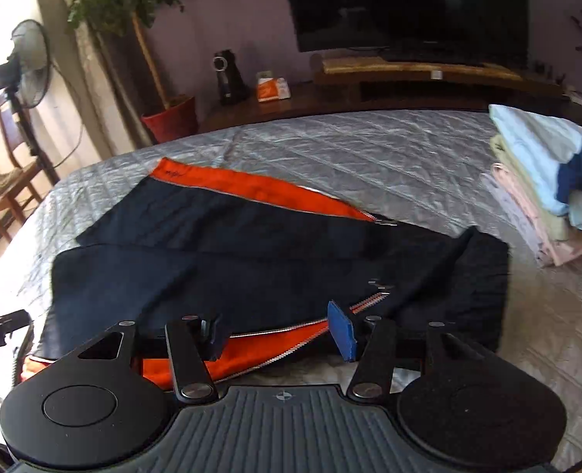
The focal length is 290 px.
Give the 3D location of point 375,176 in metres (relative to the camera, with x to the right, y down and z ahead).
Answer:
(0.124, -0.088, 0.408)

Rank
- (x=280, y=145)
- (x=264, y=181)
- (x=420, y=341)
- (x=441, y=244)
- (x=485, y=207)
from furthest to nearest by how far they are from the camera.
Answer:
1. (x=280, y=145)
2. (x=264, y=181)
3. (x=485, y=207)
4. (x=441, y=244)
5. (x=420, y=341)

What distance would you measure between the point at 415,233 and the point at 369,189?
110 millimetres

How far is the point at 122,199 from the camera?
0.503m

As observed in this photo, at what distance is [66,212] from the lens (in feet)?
1.735

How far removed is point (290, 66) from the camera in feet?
4.103

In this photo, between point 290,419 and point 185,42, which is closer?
point 290,419

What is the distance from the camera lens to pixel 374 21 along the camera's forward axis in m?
0.850

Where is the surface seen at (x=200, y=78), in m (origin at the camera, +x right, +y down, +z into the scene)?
(-0.469, -0.829, 1.302)

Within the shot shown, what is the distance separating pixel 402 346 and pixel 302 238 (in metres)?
0.256

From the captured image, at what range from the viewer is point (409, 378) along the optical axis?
18.2 cm

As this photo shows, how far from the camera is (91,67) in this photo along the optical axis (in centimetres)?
89.1

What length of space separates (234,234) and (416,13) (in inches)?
44.00

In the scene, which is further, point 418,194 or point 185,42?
point 185,42

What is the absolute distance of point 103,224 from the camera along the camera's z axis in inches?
17.70

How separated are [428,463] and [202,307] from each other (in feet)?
0.875

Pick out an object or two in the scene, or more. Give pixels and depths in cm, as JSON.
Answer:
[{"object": "low wooden shelf", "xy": [419, 71], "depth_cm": 84.7}]

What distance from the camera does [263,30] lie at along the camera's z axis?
1.125 m
